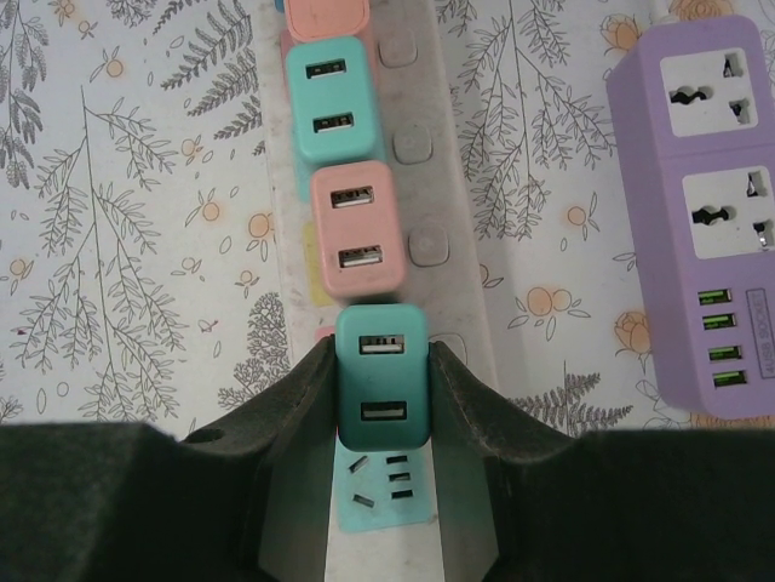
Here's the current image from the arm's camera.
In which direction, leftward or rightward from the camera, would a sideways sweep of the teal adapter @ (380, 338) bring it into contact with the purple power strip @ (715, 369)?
rightward
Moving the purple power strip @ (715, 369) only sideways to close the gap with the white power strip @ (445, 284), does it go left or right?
left
